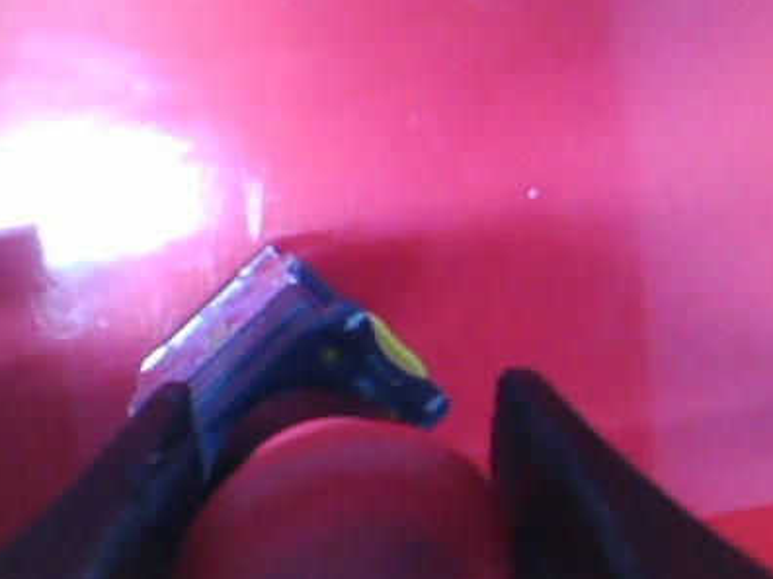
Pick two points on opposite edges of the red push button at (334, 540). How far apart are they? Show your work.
Physical size ≈ 3.3 cm
Endpoints: (186, 540), (506, 540)
Size in the image = 506 − 186 = 320 px
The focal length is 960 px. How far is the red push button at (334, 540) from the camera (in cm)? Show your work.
Distance from the camera = focal length × physical size / size in the image = 960 × 3.3 / 320 = 9.9 cm
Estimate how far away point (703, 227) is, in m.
0.182
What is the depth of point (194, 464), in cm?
10.2
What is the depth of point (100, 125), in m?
0.171
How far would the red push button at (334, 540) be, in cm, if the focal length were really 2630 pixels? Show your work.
Distance from the camera = focal length × physical size / size in the image = 2630 × 3.3 / 320 = 27.1 cm
